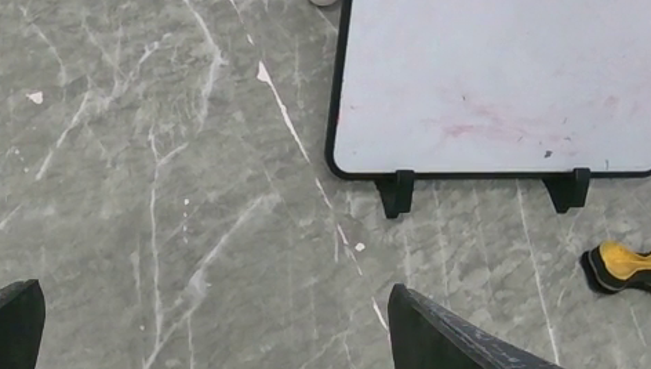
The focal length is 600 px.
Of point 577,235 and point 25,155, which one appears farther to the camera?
point 577,235

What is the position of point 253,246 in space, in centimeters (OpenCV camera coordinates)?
(-5.1, 4.3, 40.9)

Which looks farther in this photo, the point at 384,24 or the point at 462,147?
the point at 462,147

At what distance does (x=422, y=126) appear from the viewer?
445 millimetres

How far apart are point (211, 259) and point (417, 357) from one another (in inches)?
11.16

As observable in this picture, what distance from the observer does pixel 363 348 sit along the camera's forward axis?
39.6 cm

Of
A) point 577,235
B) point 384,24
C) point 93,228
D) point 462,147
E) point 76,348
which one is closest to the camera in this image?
point 76,348

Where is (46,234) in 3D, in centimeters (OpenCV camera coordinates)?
(-18.2, 3.2, 36.6)

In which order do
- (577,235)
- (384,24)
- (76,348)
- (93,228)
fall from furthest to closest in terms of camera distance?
(577,235)
(384,24)
(93,228)
(76,348)

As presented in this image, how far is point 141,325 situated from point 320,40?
294 millimetres

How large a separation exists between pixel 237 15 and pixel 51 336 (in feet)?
1.017

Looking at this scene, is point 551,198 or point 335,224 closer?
point 335,224

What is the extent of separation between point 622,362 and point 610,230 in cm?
11.2

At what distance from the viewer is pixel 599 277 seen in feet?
1.553

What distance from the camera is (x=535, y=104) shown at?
1.547 feet

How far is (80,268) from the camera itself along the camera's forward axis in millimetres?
362

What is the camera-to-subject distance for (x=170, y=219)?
1.314ft

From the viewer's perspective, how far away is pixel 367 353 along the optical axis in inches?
15.57

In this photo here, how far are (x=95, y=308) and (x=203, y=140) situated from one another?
151 mm

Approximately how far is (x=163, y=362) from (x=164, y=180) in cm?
13.0

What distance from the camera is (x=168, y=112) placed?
0.444m

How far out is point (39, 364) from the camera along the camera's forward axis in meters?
0.326

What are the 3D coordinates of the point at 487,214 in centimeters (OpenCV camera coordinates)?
(12.4, 2.5, 48.7)
